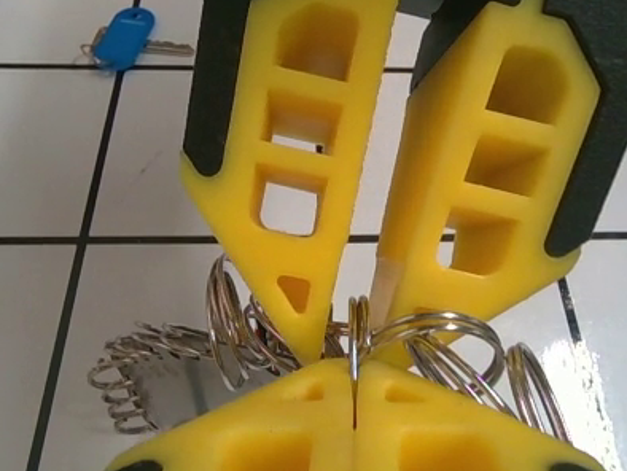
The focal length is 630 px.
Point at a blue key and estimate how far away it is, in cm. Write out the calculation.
Pixel: (121, 42)
Edge pixels: (106, 27), (143, 50)
Size in the image = √((143 − 106)² + (50 − 27)²) = 44 px
Real size ≈ 2.4 cm
Depth = focal length × real size / size in the image = 630 × 2.4 / 44 = 34.4 cm
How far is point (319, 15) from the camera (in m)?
0.09
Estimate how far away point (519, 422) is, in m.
0.07
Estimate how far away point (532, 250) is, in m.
0.10
